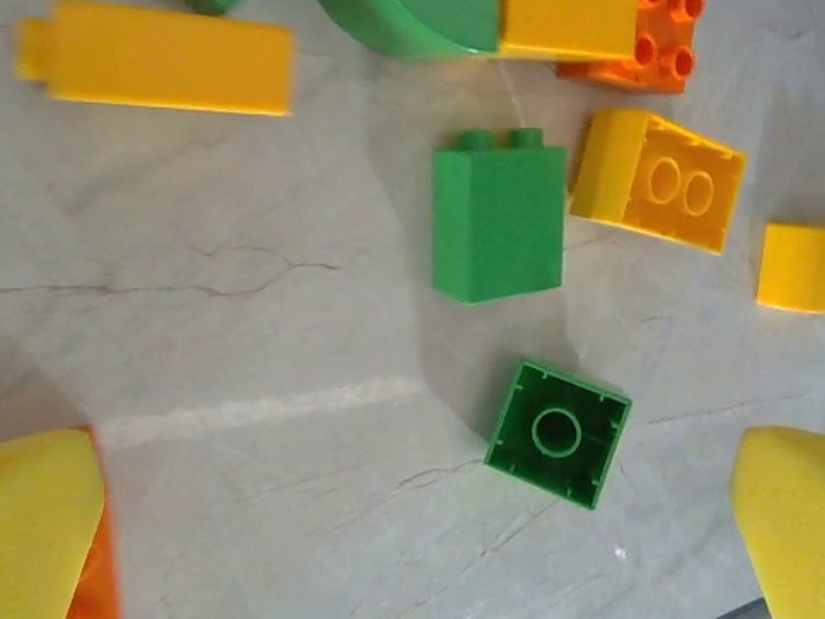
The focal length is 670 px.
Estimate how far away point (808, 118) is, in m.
0.255
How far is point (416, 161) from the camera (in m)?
0.171
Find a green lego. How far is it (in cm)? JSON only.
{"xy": [556, 433], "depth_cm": 18.5}
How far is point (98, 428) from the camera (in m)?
0.141
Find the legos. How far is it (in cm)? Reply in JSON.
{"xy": [500, 222], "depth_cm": 16.8}
